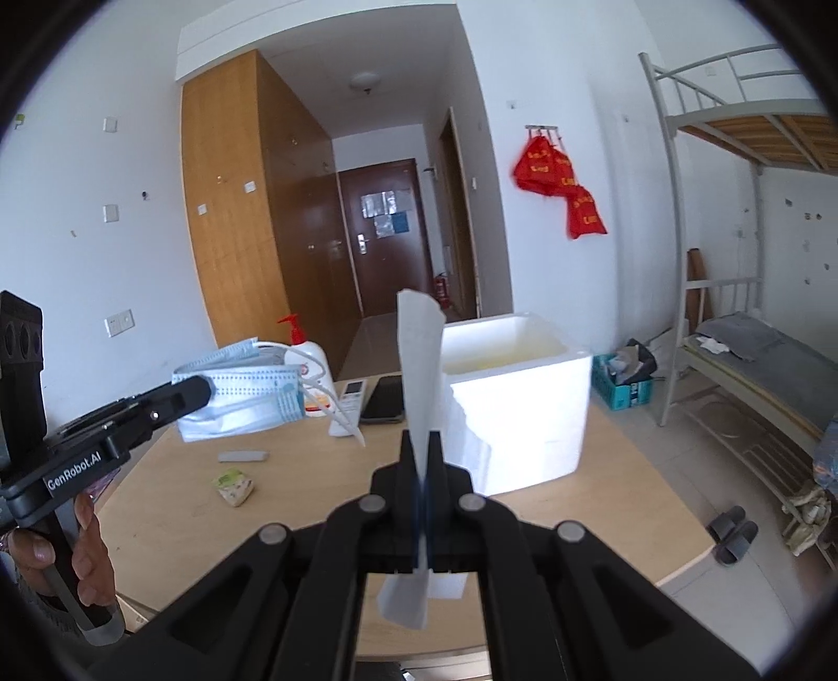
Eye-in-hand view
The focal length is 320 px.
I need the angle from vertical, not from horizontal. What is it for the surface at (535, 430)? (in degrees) 1
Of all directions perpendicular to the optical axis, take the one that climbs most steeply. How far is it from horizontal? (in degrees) 71
